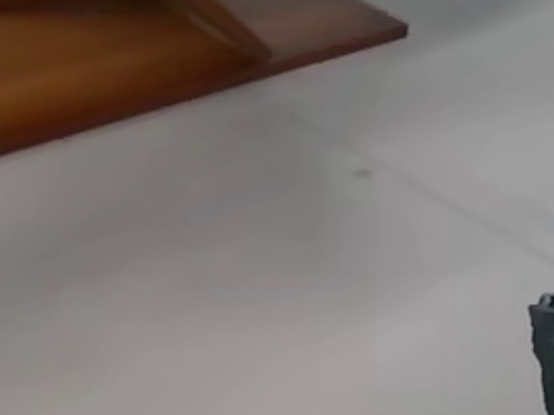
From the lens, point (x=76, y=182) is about 373 millimeters away.
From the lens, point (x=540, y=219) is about 370 millimeters away.
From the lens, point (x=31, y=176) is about 376 millimeters away.
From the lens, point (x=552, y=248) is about 353 millimeters away.
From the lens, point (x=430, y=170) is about 400 millimeters away.
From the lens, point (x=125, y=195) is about 367 millimeters away.
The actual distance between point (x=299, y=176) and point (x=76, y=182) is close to 105 millimeters.
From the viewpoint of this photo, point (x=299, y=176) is 388 millimeters away.
